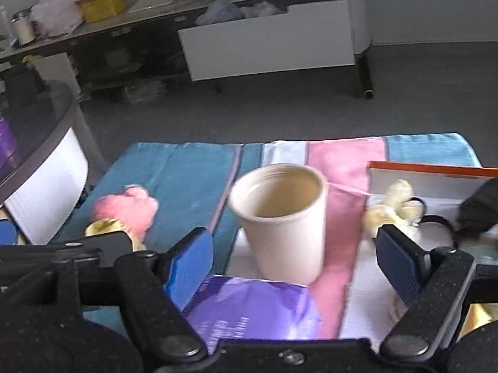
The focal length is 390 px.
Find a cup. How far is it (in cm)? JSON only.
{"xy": [284, 221], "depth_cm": 30.3}
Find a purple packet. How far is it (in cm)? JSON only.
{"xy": [255, 309], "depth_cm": 27.0}
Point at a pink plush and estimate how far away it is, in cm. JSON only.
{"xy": [128, 205], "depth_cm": 43.7}
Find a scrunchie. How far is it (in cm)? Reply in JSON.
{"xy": [388, 205], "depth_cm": 38.1}
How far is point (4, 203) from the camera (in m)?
0.58
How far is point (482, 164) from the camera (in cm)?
101.8
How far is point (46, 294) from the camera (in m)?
0.07
